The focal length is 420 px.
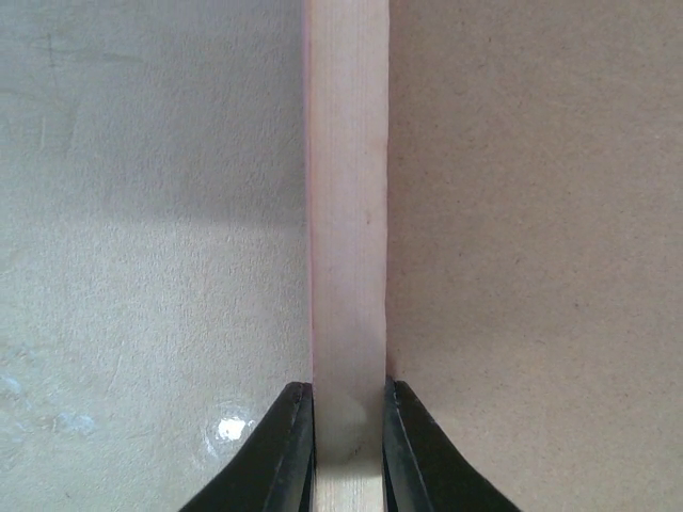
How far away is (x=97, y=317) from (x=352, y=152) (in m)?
0.122

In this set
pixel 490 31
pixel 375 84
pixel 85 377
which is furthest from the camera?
pixel 85 377

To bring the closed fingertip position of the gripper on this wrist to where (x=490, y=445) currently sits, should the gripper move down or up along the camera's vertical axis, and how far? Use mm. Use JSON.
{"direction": "down", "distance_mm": 37}

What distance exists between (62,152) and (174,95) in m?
0.043

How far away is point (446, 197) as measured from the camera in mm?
141

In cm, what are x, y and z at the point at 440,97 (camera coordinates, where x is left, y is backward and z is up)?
(-3.2, -13.6, 5.2)

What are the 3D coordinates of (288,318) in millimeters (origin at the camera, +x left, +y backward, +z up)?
(20, -151, -22)

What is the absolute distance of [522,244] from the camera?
0.143 m

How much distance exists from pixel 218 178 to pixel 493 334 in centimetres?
11.1

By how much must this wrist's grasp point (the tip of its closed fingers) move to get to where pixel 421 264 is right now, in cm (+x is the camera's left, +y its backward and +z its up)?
(-2.6, -5.1, 3.1)

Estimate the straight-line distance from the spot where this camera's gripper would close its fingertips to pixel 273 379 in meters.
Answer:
0.067

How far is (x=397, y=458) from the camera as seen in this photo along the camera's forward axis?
0.071 m

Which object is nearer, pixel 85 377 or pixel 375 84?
pixel 375 84

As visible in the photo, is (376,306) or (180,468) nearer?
(376,306)

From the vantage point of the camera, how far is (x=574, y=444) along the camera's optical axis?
0.502ft

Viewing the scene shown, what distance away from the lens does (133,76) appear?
13.5cm

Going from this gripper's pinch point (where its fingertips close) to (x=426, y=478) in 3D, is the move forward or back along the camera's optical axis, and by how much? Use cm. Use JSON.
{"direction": "back", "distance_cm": 4.1}

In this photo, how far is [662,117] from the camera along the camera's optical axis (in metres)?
0.136

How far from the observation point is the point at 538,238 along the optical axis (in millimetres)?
143

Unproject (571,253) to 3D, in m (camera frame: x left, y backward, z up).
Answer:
(-0.079, -0.143, 0.001)

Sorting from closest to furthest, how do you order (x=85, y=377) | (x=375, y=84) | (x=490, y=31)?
(x=375, y=84) < (x=490, y=31) < (x=85, y=377)

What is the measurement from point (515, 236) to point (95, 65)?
15.1 centimetres

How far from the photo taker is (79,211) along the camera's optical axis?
0.143 metres

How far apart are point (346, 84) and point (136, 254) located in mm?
104

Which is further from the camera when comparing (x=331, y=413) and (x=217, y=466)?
(x=217, y=466)

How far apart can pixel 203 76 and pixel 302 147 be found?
0.130 feet

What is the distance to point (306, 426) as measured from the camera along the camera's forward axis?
7.8 centimetres
